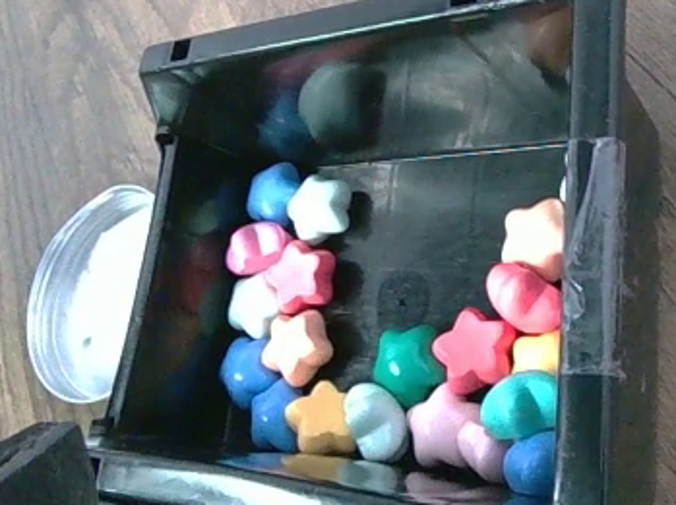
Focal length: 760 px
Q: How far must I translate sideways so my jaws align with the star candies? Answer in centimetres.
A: 1.3 left
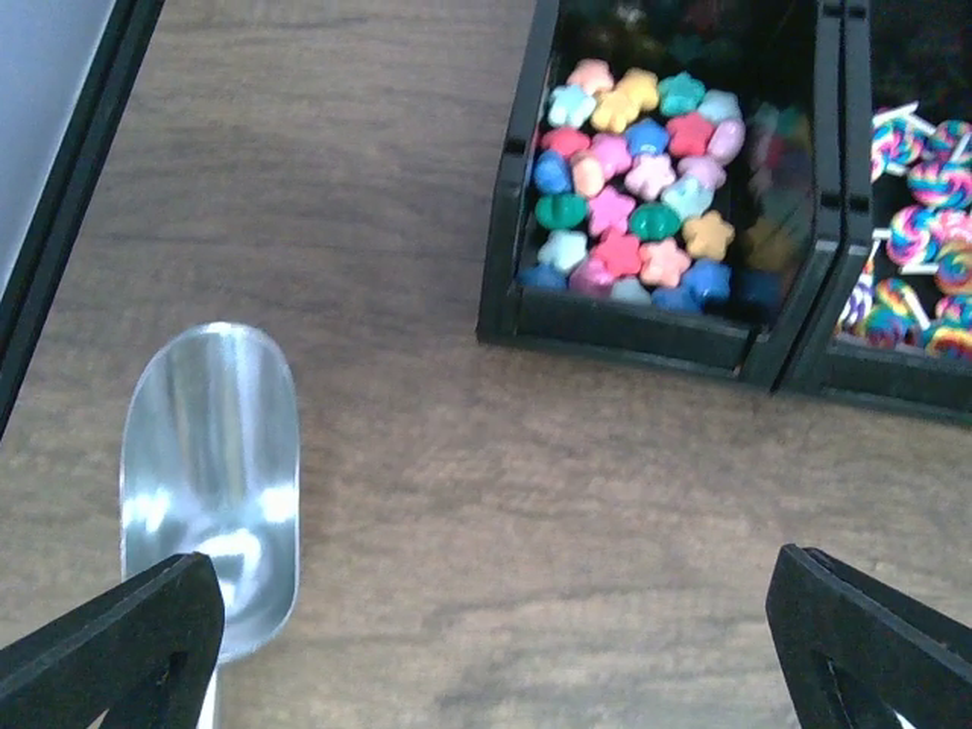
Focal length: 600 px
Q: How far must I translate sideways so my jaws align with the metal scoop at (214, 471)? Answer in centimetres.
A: 10.5 left
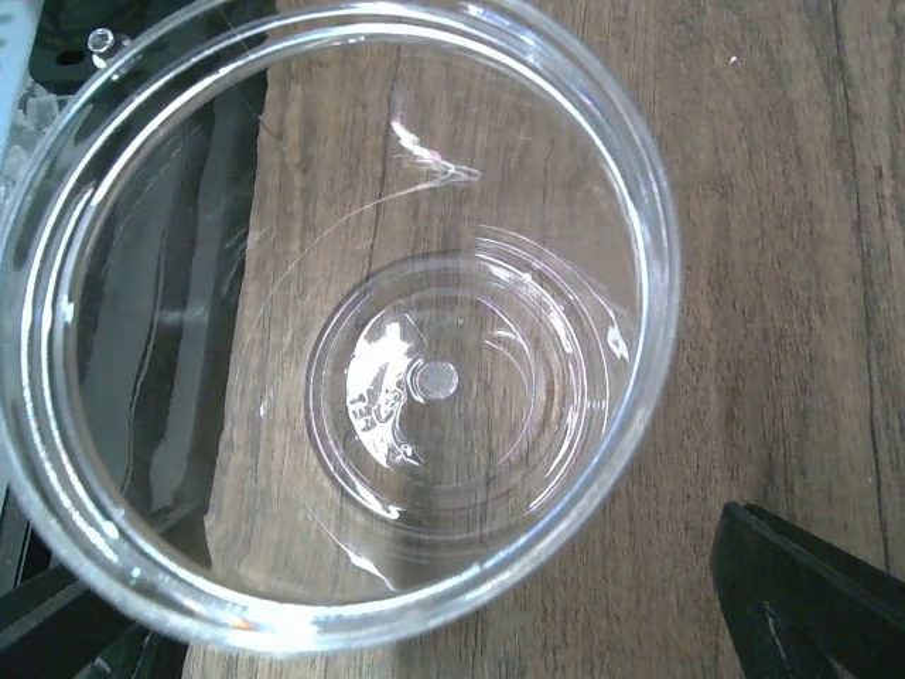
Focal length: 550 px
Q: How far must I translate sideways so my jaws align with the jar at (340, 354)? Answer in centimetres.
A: 3.5 left
